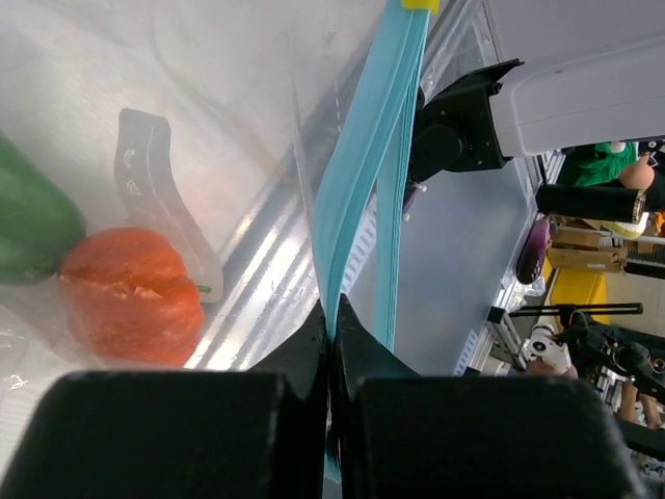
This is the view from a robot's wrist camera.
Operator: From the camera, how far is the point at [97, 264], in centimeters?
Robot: ~25.5cm.
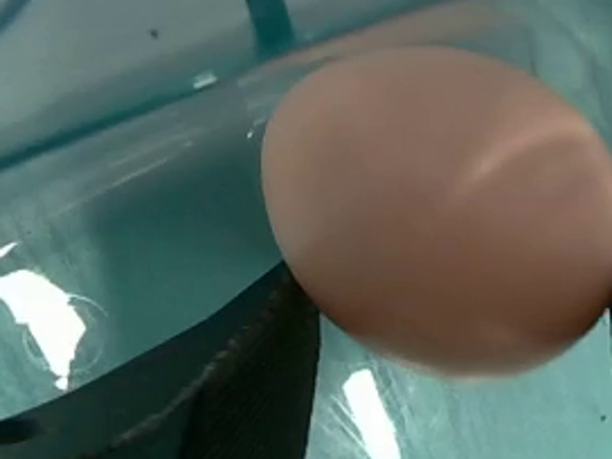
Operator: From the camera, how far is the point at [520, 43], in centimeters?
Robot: ~15.8cm.
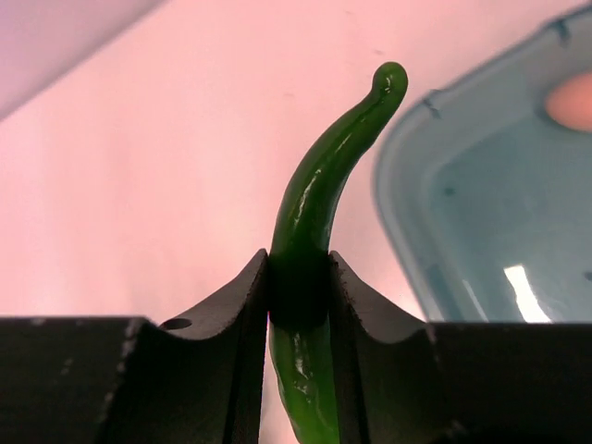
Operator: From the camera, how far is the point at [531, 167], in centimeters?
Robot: ~32.7cm.
